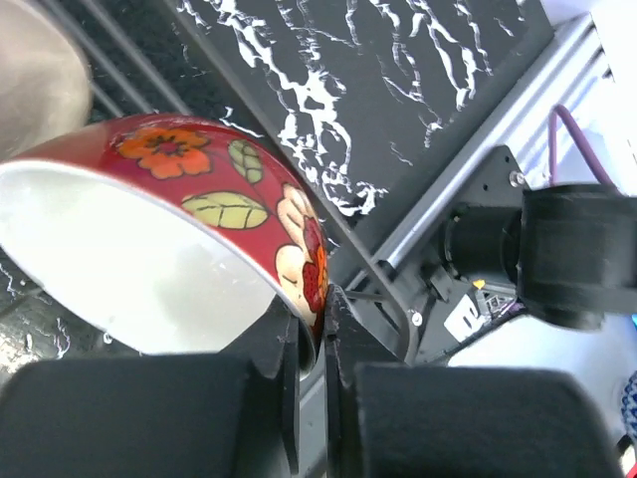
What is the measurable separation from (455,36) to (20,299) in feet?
1.221

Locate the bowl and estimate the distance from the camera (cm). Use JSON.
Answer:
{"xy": [150, 270], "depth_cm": 16.5}

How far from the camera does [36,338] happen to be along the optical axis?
206mm

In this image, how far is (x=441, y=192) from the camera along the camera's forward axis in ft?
1.102

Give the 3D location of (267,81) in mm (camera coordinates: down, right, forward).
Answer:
(-108, -35, 258)

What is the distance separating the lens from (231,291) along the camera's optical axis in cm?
16.6

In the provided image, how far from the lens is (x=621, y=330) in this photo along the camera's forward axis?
491mm

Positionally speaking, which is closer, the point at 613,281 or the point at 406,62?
the point at 613,281

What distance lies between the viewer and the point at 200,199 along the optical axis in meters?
0.091

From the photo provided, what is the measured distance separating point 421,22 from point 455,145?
0.349 feet

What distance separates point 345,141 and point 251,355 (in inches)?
9.27

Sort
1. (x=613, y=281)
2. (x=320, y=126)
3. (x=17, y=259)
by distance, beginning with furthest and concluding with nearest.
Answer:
(x=320, y=126) > (x=613, y=281) > (x=17, y=259)

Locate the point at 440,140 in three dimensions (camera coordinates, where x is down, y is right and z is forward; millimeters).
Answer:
(-89, 105, 336)

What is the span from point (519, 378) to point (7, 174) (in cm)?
12.1

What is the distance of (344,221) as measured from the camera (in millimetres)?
295

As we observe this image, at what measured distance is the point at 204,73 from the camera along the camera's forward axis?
239 mm

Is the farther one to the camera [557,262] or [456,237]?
[456,237]

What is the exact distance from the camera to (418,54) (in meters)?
0.318
